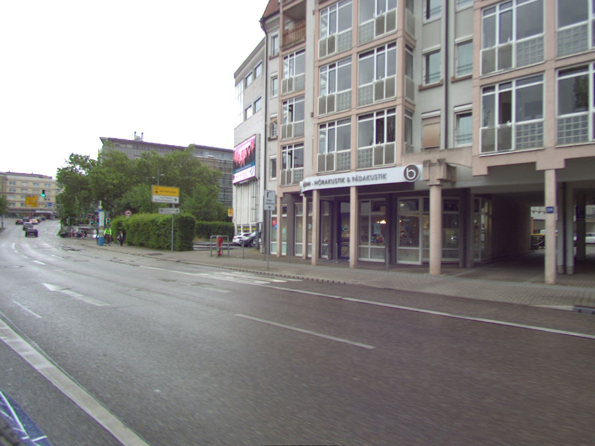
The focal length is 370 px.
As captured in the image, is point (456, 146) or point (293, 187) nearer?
point (456, 146)

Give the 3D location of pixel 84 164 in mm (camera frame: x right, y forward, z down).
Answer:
(-41539, 73104, -11200)

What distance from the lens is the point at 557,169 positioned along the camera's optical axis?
1156 cm

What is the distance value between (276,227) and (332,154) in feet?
29.4

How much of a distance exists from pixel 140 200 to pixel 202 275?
145 feet

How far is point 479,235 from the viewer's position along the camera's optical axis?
18325 millimetres

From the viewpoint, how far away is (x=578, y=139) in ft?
37.0

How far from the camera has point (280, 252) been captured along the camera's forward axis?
23.0m

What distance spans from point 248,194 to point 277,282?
3851 cm

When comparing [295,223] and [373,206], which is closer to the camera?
[373,206]

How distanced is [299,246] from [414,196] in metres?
8.24

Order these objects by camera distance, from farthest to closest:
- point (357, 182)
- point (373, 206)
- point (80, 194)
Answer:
point (80, 194) → point (373, 206) → point (357, 182)

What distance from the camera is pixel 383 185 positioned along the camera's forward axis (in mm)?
15596

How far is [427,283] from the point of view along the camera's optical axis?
12.7 m

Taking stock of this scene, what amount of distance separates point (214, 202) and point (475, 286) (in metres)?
66.3

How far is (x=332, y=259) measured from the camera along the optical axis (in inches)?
850

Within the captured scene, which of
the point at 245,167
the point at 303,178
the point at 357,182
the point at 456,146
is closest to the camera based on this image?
the point at 456,146

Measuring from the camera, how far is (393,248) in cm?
1903

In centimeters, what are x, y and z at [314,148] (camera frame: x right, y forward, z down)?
(90, 2003, -389)

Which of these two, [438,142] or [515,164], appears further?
[438,142]

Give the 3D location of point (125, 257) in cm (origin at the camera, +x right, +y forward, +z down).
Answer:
(-1282, 2790, 250)

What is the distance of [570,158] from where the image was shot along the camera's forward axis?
446 inches

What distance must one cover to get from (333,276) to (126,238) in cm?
2931
